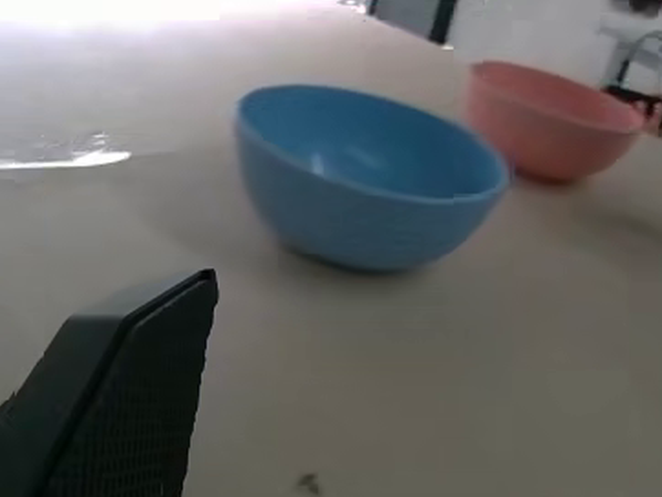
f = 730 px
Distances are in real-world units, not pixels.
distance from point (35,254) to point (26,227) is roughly 23mm
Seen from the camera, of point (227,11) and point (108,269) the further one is point (227,11).
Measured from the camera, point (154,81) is 500mm away.
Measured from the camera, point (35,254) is 295mm away.
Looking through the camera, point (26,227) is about 311mm away.
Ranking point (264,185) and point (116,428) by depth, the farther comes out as point (264,185).
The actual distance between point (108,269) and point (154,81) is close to 242mm.
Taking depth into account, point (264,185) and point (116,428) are 236mm apart.
